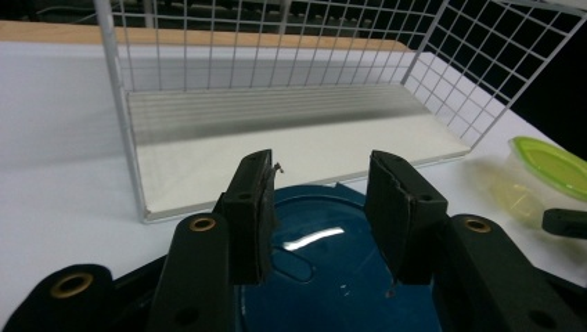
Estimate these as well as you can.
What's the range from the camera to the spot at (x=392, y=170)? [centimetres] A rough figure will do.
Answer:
~9 centimetres
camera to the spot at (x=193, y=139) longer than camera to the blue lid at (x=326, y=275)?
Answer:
Yes
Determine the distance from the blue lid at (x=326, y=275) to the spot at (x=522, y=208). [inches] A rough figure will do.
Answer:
~12 inches
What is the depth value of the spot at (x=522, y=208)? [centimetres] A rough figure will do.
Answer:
~34 centimetres
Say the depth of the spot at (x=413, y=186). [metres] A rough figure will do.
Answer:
~0.08 metres
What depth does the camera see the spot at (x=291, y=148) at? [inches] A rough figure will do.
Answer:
~12 inches
